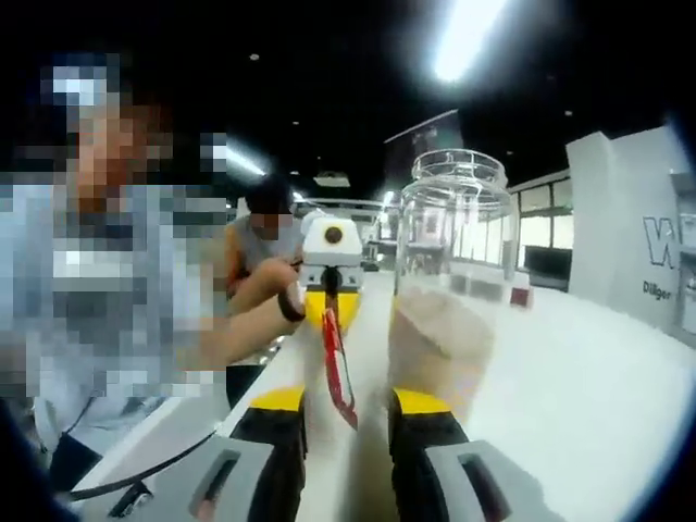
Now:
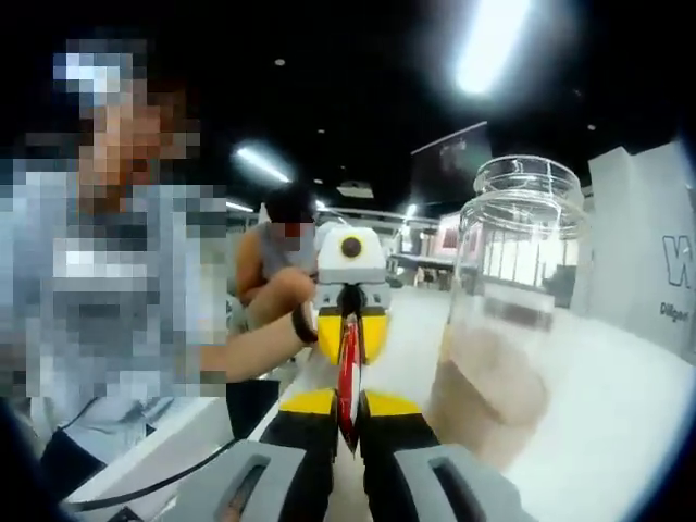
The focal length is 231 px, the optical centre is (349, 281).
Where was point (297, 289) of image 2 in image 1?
[278, 278]
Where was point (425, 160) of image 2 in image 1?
[398, 148]
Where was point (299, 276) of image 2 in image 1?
[280, 266]
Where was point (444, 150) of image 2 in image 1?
[416, 138]
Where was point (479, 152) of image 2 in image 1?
[449, 139]
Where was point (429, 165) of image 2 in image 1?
[402, 153]
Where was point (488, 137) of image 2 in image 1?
[459, 124]
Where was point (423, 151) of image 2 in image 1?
[396, 140]
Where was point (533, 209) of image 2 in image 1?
[459, 189]
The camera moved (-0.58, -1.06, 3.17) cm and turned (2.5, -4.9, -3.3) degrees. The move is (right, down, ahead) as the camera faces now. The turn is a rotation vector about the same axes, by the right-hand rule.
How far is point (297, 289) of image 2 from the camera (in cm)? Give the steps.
In image 1: (278, 278)
Lens distortion: small
Without the rotation = (278, 278) rotated by (-2.5, 4.9, 3.3) degrees = (299, 285)
Shift in y = 285 − 289 = -4 px, too small to triangulate
Depth ≈ 78.0 cm
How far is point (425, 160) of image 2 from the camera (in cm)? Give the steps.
In image 1: (398, 148)
Lens distortion: too large to triangulate
Depth ≈ 108.4 cm
